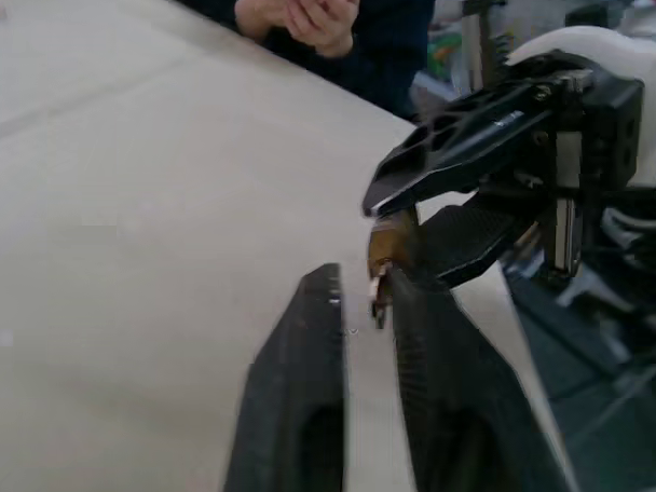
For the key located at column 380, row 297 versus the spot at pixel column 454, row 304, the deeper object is the key located at column 380, row 297.
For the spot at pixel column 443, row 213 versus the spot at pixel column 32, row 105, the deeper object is the spot at pixel column 32, row 105.
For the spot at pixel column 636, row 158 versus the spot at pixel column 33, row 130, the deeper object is the spot at pixel column 33, row 130.
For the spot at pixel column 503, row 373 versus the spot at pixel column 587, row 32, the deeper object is the spot at pixel column 587, row 32.
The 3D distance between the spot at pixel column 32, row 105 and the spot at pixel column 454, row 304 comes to 30.8 cm.
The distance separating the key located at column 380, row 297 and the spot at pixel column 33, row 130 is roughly 25.9 cm.
